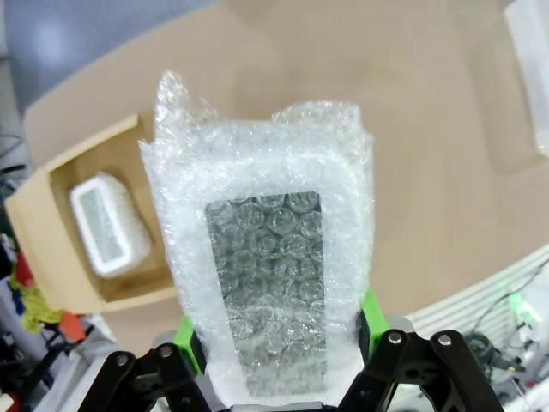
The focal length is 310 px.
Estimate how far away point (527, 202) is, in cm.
47.1
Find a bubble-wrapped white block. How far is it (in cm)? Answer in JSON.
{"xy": [263, 203], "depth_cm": 10.3}
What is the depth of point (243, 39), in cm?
40.7
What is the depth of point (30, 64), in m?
1.18
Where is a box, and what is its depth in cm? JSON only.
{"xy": [39, 209], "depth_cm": 39.2}
